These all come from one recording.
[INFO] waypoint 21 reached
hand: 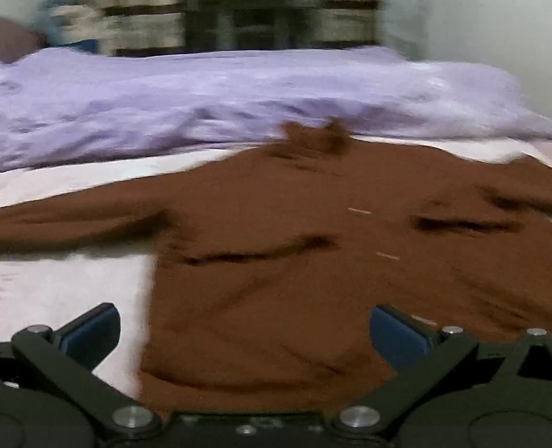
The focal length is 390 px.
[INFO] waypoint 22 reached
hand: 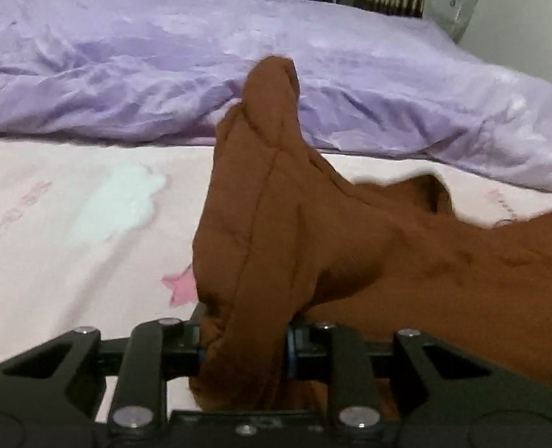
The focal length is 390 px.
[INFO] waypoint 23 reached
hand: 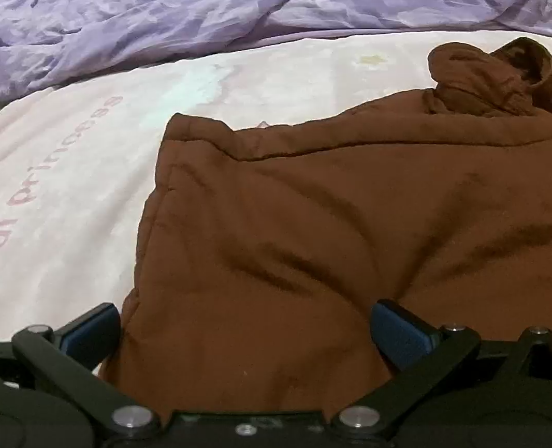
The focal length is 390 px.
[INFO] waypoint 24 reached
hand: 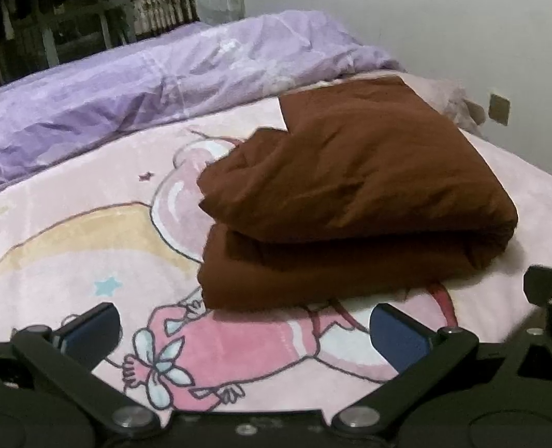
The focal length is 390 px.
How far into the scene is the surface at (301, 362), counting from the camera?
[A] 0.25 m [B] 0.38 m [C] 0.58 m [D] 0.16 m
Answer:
[A]
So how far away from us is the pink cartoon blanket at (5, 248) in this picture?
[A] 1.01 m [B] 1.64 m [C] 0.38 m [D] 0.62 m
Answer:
[C]
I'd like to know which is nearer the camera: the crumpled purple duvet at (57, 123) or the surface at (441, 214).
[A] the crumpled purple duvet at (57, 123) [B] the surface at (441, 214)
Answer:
[B]
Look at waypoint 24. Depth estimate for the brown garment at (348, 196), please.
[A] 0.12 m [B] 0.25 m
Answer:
[B]
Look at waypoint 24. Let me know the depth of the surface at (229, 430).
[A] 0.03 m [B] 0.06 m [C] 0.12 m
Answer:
[B]
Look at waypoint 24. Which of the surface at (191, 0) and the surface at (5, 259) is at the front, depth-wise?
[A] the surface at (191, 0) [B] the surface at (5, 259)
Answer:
[B]
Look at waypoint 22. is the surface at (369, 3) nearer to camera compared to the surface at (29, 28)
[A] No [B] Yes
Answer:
[A]
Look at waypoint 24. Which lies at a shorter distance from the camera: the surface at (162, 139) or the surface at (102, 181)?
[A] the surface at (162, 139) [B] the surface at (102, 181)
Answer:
[B]
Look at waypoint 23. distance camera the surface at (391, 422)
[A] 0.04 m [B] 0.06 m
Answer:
[B]
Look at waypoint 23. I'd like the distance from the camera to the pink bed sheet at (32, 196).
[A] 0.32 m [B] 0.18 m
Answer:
[A]
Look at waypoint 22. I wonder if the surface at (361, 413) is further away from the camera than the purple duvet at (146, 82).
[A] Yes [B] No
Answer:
[B]
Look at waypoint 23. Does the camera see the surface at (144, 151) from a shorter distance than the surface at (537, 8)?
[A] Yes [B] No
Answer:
[A]
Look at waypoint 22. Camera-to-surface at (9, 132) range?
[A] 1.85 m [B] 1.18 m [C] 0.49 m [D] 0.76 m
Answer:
[C]
